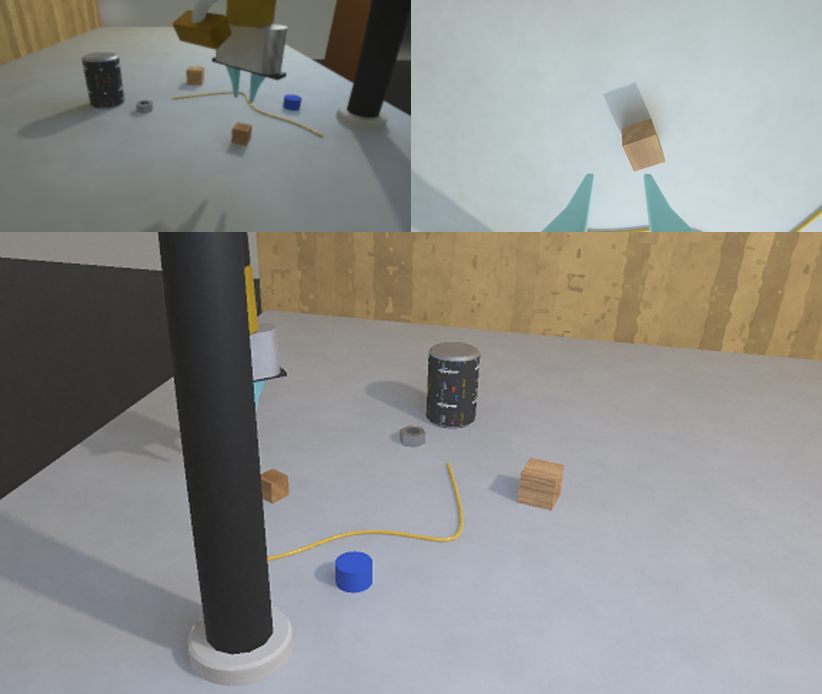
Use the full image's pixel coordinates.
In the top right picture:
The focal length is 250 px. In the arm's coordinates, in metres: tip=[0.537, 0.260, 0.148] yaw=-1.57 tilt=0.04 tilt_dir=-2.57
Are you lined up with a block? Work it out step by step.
Block: pixel (642, 145)
Where the gripper would land: (617, 102)
Gap right in the picture ≈ 0.020 m
Gap up in the picture ≈ -0.024 m
Picture right, in the arm's axes = (cos(yaw), sin(yaw)) = (cos(-1.57), sin(-1.57)) = (0.001, -1.000)
Picture up, in the arm's axes = (-sin(yaw), cos(yaw)) = (1.000, 0.001)
Move = gap right · picture right + gap up · picture up = 0.020 · (0.001, -1.000) + (-0.024) · (1.000, 0.001) = (-0.024, -0.020) m
Goal = tip + move = (0.537, 0.260) + (-0.024, -0.020) = (0.513, 0.240) m
Distance to move = √((-0.024)² + (-0.020)²) = 0.031 m
Lined up (within 0.02 m)? 0.031 ≥ 0.02, so no
